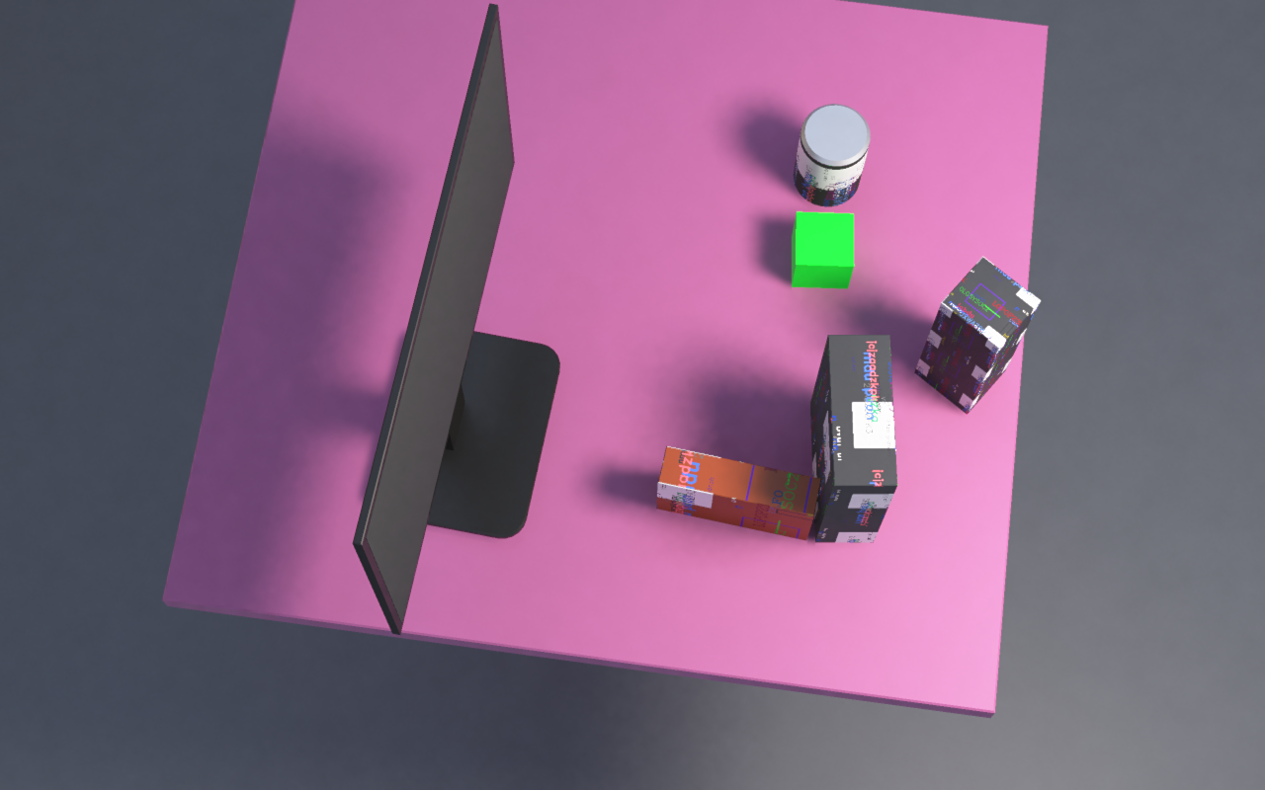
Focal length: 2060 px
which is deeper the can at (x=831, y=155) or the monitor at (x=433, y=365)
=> can
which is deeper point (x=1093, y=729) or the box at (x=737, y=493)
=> point (x=1093, y=729)
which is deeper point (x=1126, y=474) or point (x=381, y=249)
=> point (x=1126, y=474)
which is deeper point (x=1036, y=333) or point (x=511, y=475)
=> point (x=1036, y=333)
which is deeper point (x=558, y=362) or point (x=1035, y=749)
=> point (x=1035, y=749)
